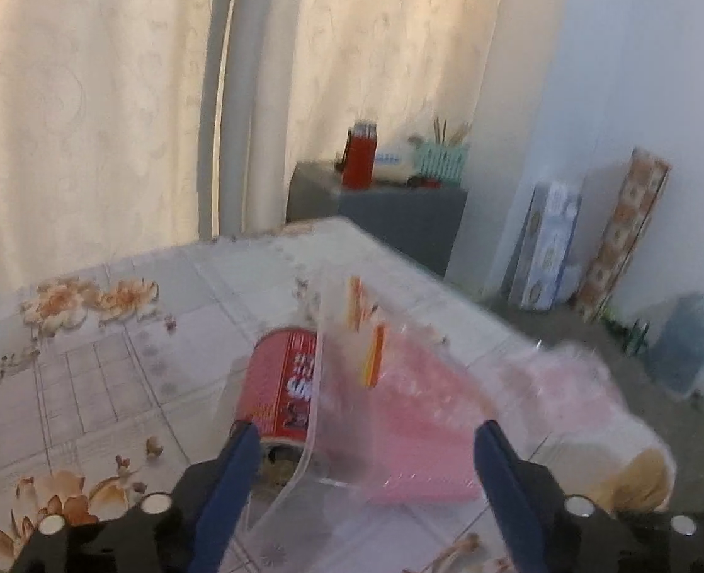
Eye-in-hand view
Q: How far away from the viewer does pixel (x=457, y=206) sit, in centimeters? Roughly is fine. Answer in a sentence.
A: From the viewpoint of this photo, pixel (x=457, y=206) is 127 centimeters away.
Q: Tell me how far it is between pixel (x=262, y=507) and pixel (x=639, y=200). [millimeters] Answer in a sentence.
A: Taking depth into account, pixel (x=262, y=507) and pixel (x=639, y=200) are 1597 millimeters apart.
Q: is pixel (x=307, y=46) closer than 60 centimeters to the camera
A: No
